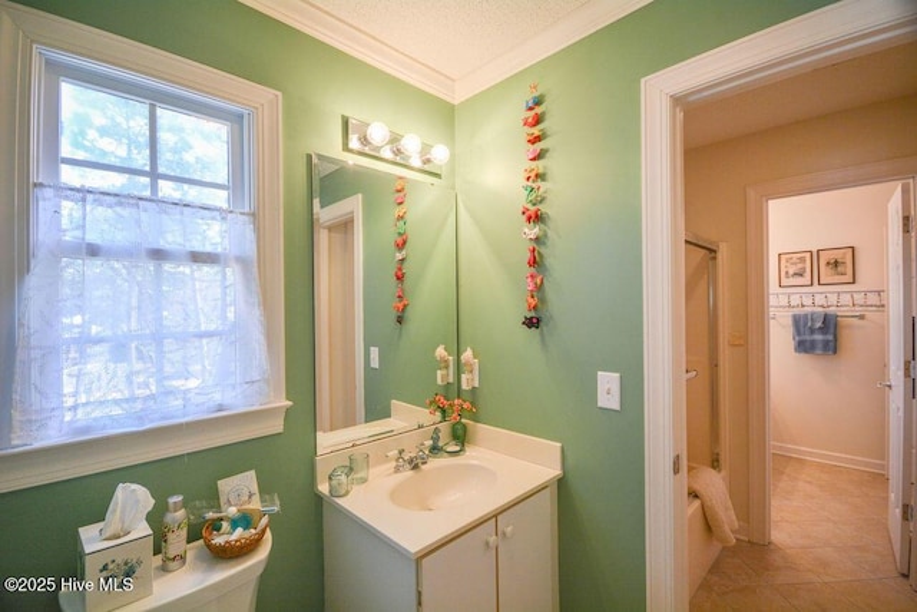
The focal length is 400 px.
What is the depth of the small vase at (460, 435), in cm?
185.2
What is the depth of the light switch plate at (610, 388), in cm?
143.2
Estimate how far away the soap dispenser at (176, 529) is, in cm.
107.0
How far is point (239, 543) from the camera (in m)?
1.097
